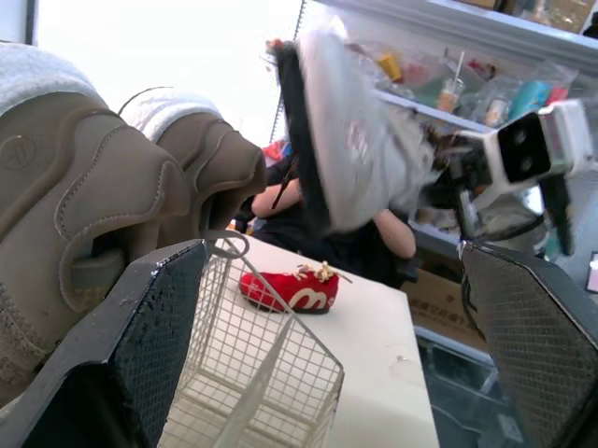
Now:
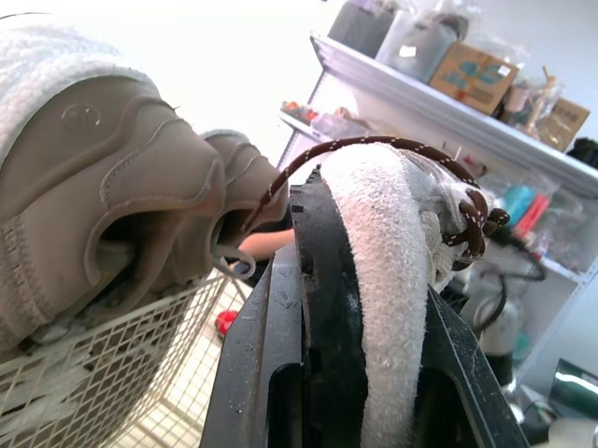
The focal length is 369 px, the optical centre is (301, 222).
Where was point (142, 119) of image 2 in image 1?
[80, 137]
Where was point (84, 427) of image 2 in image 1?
hidden
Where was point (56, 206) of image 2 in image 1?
[19, 248]
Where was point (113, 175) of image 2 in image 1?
[64, 205]
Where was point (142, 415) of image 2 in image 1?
[186, 386]
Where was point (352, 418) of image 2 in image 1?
moved
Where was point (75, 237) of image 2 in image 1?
[45, 274]
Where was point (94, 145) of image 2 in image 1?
[38, 179]
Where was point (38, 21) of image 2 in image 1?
out of view
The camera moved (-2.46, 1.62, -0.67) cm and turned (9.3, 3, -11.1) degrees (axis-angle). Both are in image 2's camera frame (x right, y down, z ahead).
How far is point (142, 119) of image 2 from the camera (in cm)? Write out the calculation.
Same point in image 1: (80, 137)
Lens distortion: small
Without the rotation = (80, 137) rotated by (-9.3, -3, 11.1) degrees = (76, 154)
Disparity in x = 76 - 142 = -66 px
Pixels from centre = 76 - 301 = -225 px
Depth = (focal length · move right - pixels from centre · move ahead) / disparity = (369 · (-2.46) - (-225) · (-0.67)) / (-66) = (-907.74 - 150.75) / (-66) = -1058.49 / (-66) = 16.0 cm
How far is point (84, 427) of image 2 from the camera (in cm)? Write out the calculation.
Same point in image 1: hidden, so can't triangulate
Estimated depth ≈ 25.1 cm
